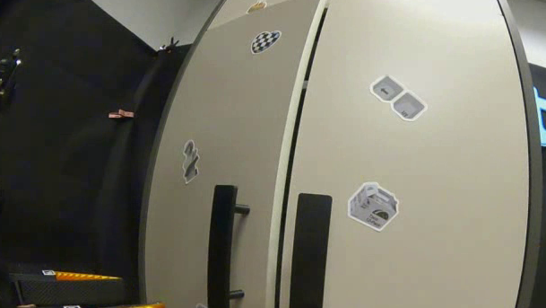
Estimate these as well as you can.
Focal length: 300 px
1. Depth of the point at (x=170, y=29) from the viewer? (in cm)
148.9 cm
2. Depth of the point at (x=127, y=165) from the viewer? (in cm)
102.0 cm
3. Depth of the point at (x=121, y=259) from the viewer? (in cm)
85.5 cm
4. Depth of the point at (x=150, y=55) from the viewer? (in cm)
128.1 cm
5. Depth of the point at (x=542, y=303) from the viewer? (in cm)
47.6 cm
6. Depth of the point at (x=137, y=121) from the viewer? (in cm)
113.0 cm
